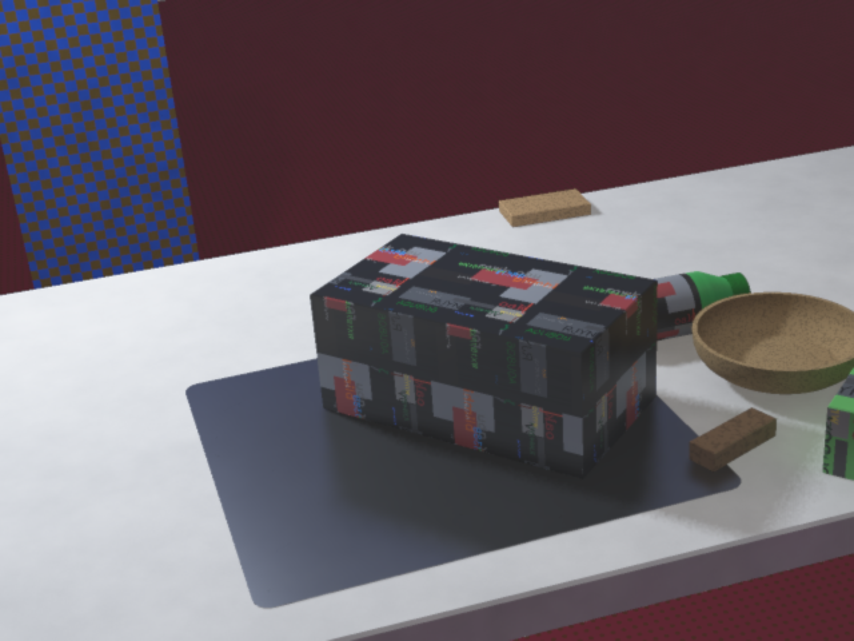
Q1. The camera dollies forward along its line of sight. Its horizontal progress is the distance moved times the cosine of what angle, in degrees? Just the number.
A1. 27

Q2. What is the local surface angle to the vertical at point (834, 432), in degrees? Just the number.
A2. 0

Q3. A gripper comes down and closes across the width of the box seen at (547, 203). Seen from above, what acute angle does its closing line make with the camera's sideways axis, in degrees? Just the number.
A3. 78

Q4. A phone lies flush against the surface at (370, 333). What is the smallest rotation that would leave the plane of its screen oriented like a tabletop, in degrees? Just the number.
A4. 90

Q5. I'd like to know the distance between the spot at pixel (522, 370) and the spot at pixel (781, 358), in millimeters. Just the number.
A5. 211

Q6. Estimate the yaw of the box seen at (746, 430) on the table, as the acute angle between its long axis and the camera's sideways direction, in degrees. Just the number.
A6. 38

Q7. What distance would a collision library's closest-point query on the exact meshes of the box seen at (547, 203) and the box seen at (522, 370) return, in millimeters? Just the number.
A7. 216

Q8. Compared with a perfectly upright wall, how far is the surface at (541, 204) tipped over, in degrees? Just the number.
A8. 88

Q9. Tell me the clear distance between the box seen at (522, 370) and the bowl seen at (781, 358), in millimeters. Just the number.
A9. 31

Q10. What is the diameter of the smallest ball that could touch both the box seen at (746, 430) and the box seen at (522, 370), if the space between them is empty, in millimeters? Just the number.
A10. 47

